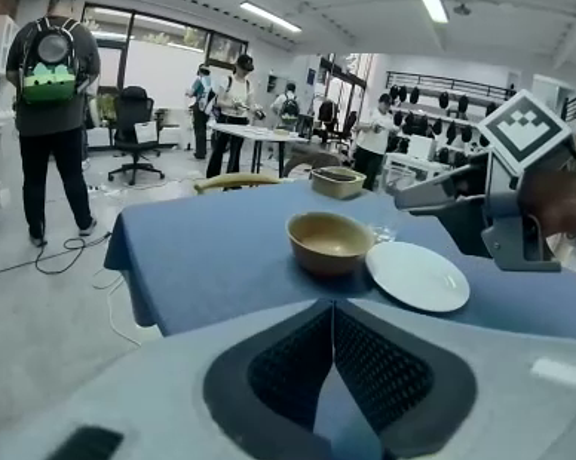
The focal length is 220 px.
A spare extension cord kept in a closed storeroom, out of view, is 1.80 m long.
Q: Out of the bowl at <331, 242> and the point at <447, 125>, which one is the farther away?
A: the point at <447, 125>
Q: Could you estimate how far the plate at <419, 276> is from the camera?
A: roughly 277 millimetres
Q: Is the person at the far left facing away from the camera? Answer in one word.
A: Yes
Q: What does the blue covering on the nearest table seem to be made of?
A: It seems to be made of fabric.
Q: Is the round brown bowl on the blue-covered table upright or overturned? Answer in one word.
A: Upright
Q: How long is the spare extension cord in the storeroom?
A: The spare extension cord is 1.80 m long.
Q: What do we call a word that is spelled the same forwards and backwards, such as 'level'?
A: It is called a palindrome.
